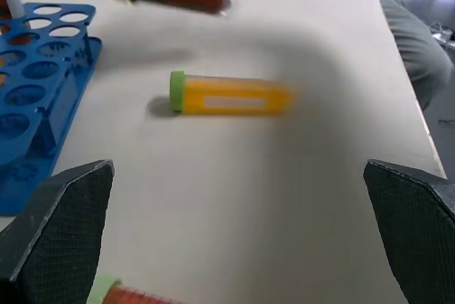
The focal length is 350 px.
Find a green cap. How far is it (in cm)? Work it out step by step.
Position in the image: (178, 76)
Edges: (177, 71), (177, 110)
Size in the image = 110 - 71 = 39 px
Actual size ≈ 3.0 cm
Distance = focal length * actual size / size in the image = 350 * 3.0 / 39 = 26.9 cm
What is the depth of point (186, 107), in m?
0.266
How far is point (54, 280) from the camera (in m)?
0.064
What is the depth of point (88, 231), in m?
0.081
